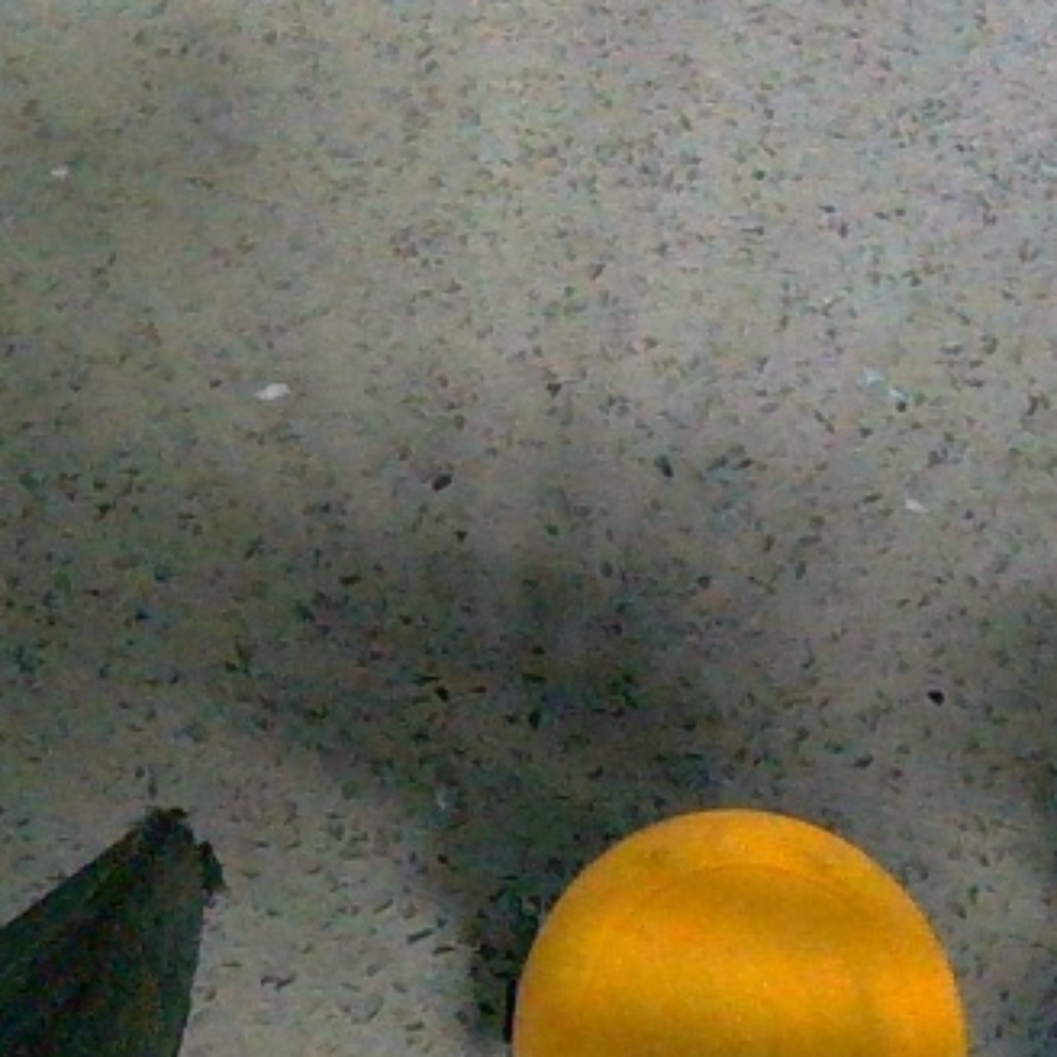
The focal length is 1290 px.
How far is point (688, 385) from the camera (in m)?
0.21
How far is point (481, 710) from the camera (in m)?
0.19
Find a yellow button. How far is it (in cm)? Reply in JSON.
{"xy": [736, 1055], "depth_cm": 10.4}
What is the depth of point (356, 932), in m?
0.18
